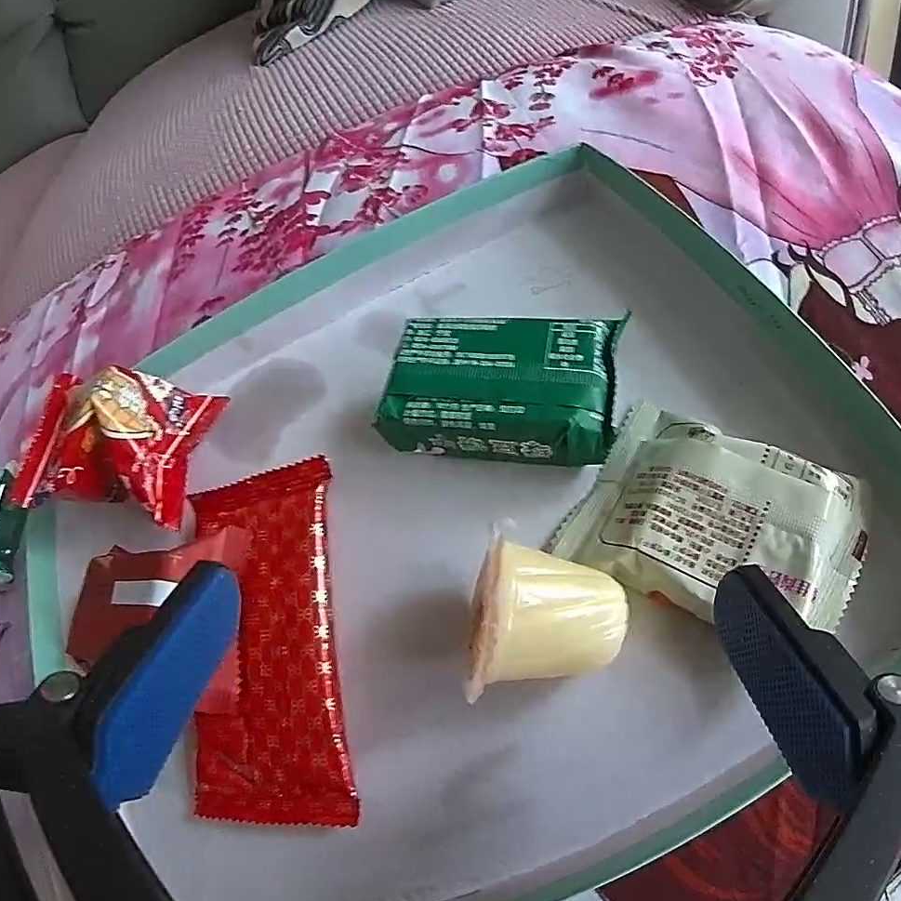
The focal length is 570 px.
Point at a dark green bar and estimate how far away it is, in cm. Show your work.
Location: (500, 394)
Edge pixels: (387, 377), (614, 392)
Apparent span = sqrt((614 - 387)^2 + (392 - 377)^2) = 227 px
Actual span: about 7.1 cm
Depth = focal length * actual span / apparent span = 570 * 7.1 / 227 = 17.8 cm
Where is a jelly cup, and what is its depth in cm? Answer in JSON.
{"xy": [547, 617], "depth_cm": 12.4}
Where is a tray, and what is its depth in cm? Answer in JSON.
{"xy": [788, 320], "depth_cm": 16.4}
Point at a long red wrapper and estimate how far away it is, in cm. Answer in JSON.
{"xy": [277, 636], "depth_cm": 15.8}
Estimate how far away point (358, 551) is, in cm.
18.1
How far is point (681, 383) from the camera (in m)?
0.188
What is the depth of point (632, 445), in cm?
17.7
